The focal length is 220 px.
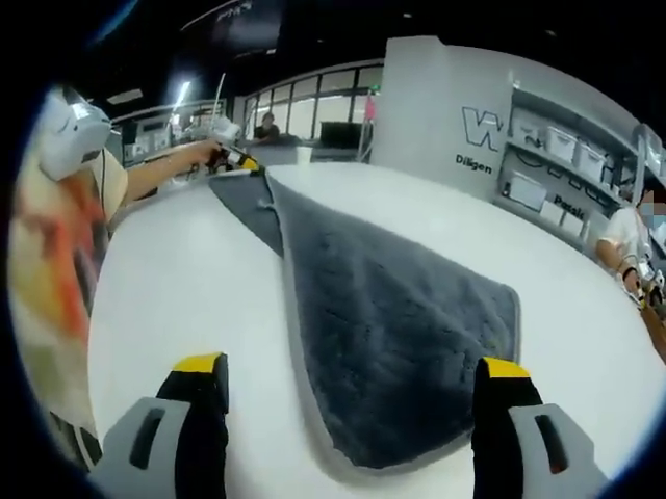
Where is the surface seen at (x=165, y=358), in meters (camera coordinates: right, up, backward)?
(-0.132, -0.074, -0.111)

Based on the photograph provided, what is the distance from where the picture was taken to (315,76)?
357.3cm

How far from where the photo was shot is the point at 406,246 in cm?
30.0

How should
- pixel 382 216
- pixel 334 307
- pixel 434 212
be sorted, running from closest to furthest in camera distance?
pixel 334 307 → pixel 382 216 → pixel 434 212

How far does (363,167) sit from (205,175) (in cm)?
73.8

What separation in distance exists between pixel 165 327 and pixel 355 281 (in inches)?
7.20

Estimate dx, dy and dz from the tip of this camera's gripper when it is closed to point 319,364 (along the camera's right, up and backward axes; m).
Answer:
(-0.027, -0.014, -0.005)

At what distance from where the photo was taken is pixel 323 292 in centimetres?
19.6

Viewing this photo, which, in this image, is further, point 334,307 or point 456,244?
point 456,244

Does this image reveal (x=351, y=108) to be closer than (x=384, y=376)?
No

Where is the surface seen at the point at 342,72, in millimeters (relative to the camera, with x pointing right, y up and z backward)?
(-26, 3635, -3158)

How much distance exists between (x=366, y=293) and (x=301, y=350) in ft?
0.276

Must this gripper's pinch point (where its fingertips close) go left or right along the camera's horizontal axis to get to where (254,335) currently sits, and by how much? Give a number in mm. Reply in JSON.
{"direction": "left", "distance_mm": 79}

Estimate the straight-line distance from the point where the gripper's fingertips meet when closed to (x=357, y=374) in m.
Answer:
0.019

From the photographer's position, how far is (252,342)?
0.473 ft

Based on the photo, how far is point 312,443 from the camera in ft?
0.286

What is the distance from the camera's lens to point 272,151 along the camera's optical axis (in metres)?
2.374

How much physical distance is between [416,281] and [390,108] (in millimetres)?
3055

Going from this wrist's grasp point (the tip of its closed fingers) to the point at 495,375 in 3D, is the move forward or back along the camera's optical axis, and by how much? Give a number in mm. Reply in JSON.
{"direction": "back", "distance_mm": 57}

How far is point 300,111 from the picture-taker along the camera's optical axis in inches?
166.97

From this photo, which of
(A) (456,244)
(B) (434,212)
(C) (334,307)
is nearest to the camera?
(C) (334,307)

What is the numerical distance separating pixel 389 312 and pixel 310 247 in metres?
0.127

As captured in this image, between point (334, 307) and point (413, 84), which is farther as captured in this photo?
point (413, 84)

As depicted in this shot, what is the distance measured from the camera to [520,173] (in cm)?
171.3

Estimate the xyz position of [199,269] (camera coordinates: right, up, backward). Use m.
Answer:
(-0.160, -0.012, -0.206)

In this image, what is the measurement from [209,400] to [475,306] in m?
0.235

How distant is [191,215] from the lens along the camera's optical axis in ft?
1.085
